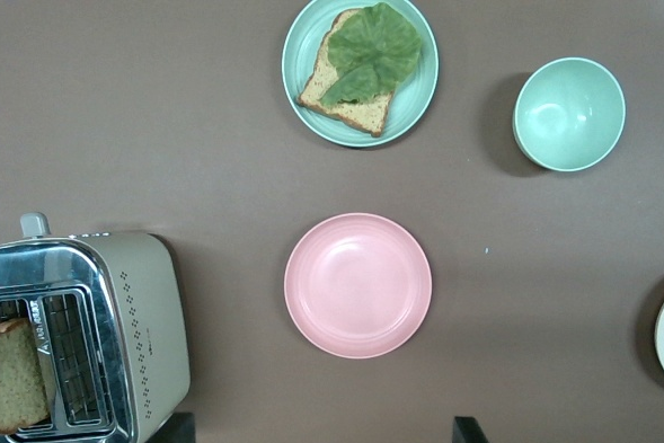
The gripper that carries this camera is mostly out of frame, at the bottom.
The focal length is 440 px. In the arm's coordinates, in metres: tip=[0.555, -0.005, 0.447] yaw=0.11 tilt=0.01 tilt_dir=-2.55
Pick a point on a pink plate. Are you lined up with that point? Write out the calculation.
Pink plate: at (356, 286)
Spot straight below the gripper: (348, 290)
Gap right in the image ≈ 0.012 m
Gap up in the image ≈ 0.004 m
Image right, in the arm's axes = (cos(yaw), sin(yaw)) = (cos(0.11), sin(0.11)) = (0.994, 0.110)
Image up, in the arm's axes = (-sin(yaw), cos(yaw)) = (-0.110, 0.994)
Move = gap right × image right + gap up × image up = 0.012 × (0.994, 0.110) + 0.004 × (-0.110, 0.994) = (0.011, 0.005) m
New position = tip + move = (0.555, -0.005) + (0.011, 0.005) = (0.566, 0.000) m
Distance to move = √(0.011² + 0.005²) = 0.012 m
Lined up (within 0.02 m)? 0.012 < 0.02, so yes
